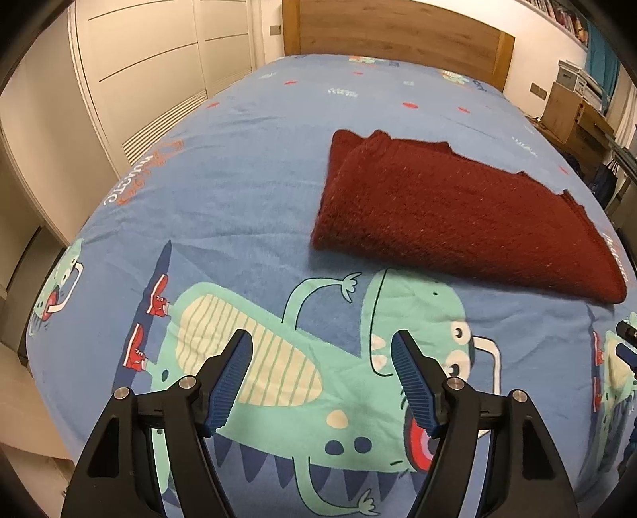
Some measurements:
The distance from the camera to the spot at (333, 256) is 9.2 in.
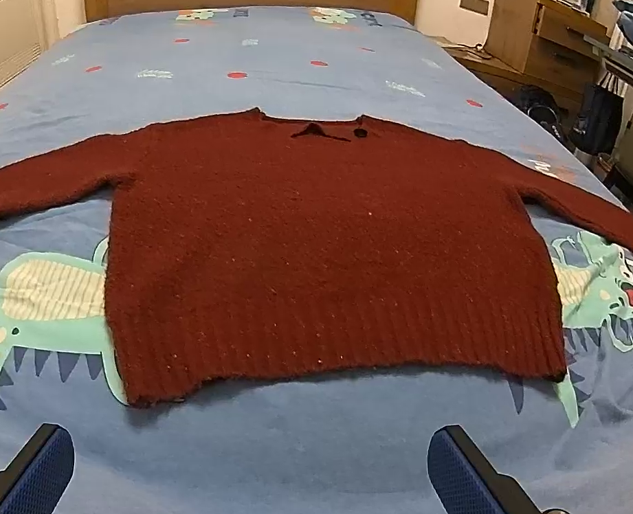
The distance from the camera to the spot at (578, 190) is 23.7 in.
